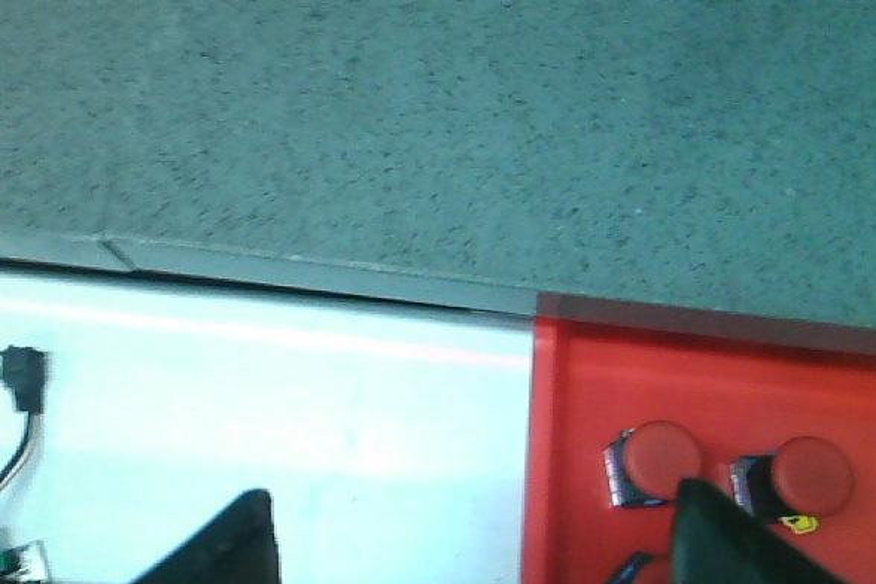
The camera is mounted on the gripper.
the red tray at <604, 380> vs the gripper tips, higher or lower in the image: higher
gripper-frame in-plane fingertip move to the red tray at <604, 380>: 7cm right, then 10cm down
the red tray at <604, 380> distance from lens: 44cm
